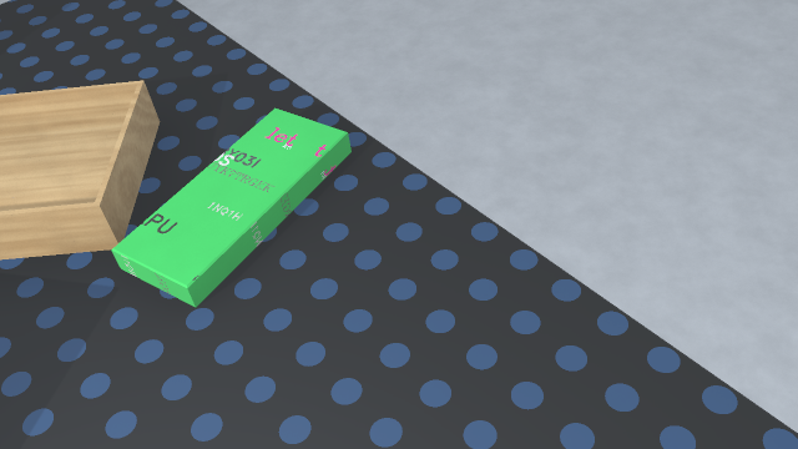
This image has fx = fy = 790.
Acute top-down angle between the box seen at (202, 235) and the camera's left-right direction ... 57°
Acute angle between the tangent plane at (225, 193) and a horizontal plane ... 0°
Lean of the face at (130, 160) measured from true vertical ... 0°
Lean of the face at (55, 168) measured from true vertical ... 90°
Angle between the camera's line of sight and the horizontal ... 44°
